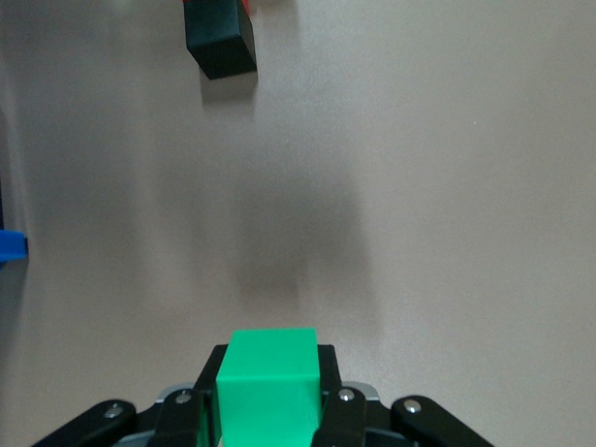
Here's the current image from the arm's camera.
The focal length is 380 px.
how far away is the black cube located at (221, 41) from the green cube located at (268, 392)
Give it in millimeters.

194 mm

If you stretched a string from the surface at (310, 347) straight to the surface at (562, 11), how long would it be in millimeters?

279 mm

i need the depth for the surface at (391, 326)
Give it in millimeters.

232 mm

